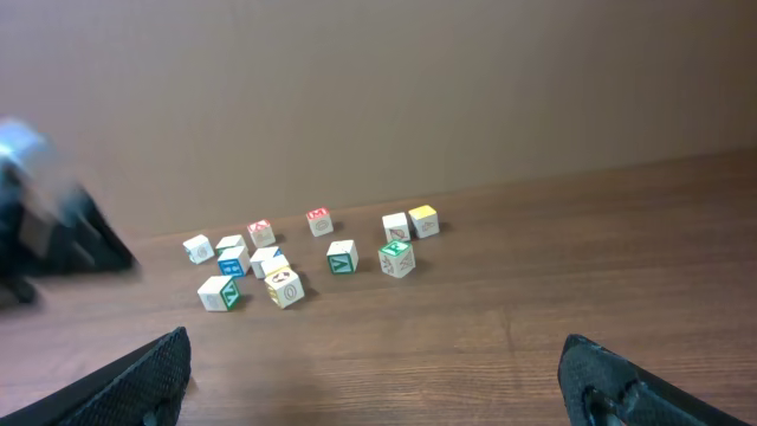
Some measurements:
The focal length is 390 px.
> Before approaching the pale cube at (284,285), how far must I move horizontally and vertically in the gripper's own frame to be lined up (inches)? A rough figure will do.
Left by 4 in / down by 7 in.
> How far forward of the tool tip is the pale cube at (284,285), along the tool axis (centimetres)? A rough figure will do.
28 cm.
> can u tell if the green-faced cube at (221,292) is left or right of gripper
Left.
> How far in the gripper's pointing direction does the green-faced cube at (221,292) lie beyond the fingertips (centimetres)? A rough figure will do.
29 cm.
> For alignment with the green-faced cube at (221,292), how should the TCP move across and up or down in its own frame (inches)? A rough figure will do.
Left by 7 in / down by 8 in.
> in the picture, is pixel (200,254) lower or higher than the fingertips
Higher.
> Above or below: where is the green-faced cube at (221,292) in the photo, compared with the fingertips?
Above.
